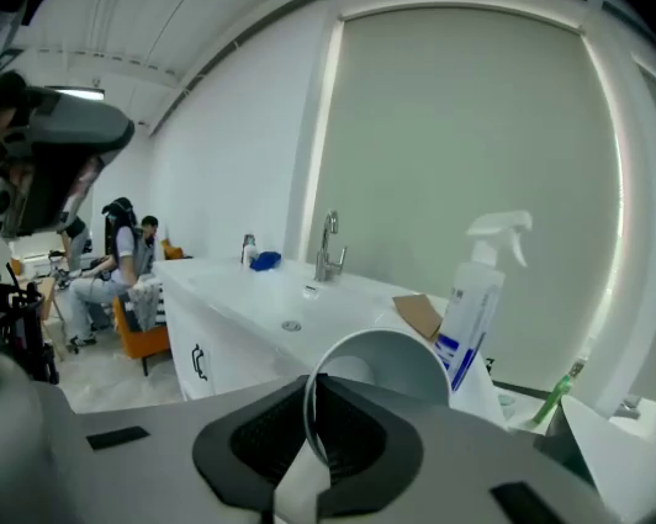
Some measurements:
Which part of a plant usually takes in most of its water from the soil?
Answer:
The roots take in most of a plant's water.
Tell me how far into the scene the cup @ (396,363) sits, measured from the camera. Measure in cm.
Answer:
Roughly 11.3 cm
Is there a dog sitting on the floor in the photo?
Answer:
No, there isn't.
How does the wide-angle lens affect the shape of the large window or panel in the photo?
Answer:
Its straight edges look curved because of the lens distortion.
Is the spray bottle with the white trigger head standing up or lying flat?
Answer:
It is standing up, though it looks tilted in the view.
